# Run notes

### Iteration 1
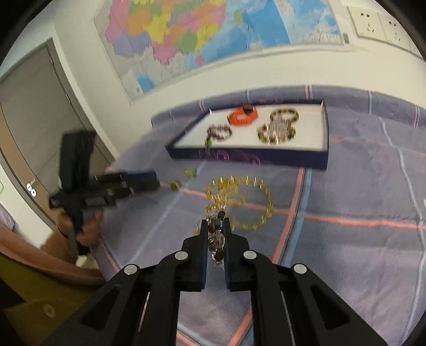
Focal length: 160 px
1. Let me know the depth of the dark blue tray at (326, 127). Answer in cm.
19.1 cm
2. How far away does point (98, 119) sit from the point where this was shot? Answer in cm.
109.8 cm
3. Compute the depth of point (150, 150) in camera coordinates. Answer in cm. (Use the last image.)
43.2 cm
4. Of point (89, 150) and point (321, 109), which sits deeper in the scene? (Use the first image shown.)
point (321, 109)

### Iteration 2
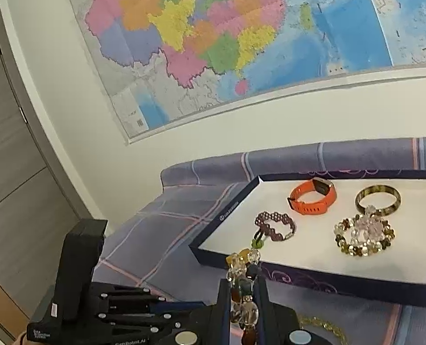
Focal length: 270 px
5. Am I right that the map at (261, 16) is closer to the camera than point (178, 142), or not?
yes
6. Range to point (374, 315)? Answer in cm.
17.5 cm
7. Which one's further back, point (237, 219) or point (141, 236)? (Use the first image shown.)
point (141, 236)
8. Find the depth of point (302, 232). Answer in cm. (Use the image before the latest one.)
13.6 cm
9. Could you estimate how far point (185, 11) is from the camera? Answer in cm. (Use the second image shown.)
48.6 cm
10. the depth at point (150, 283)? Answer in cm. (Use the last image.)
36.5 cm
